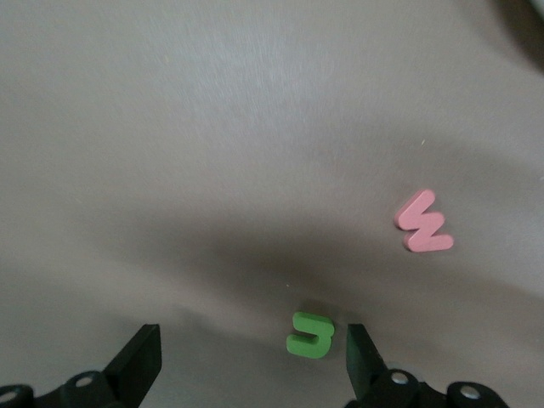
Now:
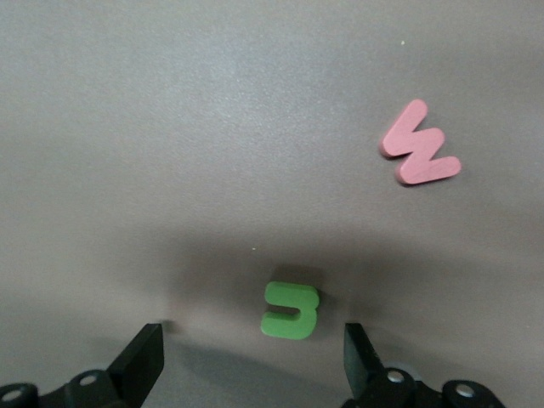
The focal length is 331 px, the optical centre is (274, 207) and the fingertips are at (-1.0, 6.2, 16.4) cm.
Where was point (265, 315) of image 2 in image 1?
[290, 337]
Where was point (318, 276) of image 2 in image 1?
[334, 310]
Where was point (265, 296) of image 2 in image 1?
[292, 323]
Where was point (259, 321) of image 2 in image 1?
[285, 340]
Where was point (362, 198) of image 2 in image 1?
[375, 255]
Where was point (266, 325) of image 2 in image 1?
[290, 345]
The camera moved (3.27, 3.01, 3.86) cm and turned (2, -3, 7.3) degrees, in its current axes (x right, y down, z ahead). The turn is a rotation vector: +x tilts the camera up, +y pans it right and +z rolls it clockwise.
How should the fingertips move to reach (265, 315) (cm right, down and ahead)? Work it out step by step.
Match in image 1: (290, 337)
Lens distortion: small
Without the rotation = (290, 337) rotated by (-2, 3, -7.3) degrees = (325, 347)
Shift in x = 325 - 265 = 60 px
Pixels from centre = 325 - 274 = 51 px
Depth = (focal length * move right - pixels from centre * move ahead) / shift = (331 * 3.27 - 51 * 3.86) / 60 = (1082.37 - 196.86) / 60 = 885.51 / 60 = 14.8 cm
Right of the camera = (x - centre x) * depth / focal length = (265 - 274) * 14.8 / 331 = -0.4 cm
Down from the camera = (y - centre y) * depth / focal length = (315 - 207) * 14.8 / 331 = 4.8 cm
Offset = (right, down, depth) - fingertips = (-0.4, 4.8, 14.8) - (-1.0, 6.2, 16.4) = (0.6, -1.4, -1.6) cm
Between the fingers? maybe
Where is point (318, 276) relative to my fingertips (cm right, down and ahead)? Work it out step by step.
Match in image 1: (334, 310)
Lens distortion: small
Without the rotation = (334, 310) rotated by (-2, 3, -7.3) degrees = (367, 314)
Shift in x = 367 - 318 = 49 px
Pixels from centre = 367 - 274 = 93 px
Depth = (focal length * move right - pixels from centre * move ahead) / shift = (331 * 3.27 - 93 * 3.86) / 49 = (1082.37 - 358.98) / 49 = 723.39 / 49 = 14.8 cm
Right of the camera = (x - centre x) * depth / focal length = (318 - 274) * 14.8 / 331 = 2.0 cm
Down from the camera = (y - centre y) * depth / focal length = (276 - 207) * 14.8 / 331 = 3.1 cm
Offset = (right, down, depth) - fingertips = (2.0, 3.1, 14.8) - (-1.0, 6.2, 16.4) = (3.0, -3.1, -1.6) cm
Between the fingers? no
